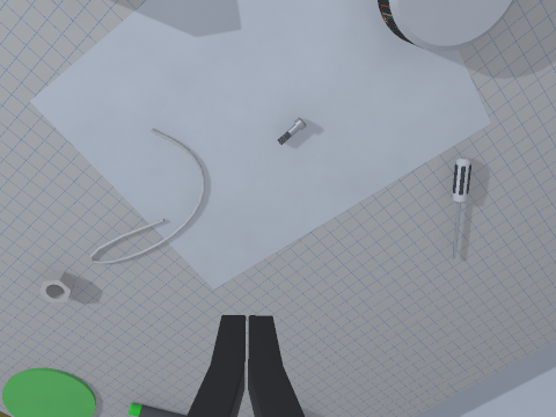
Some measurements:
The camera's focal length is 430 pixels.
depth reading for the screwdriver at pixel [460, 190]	14.8 in
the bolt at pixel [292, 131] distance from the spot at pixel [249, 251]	4.9 in
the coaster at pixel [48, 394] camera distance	18.3 in
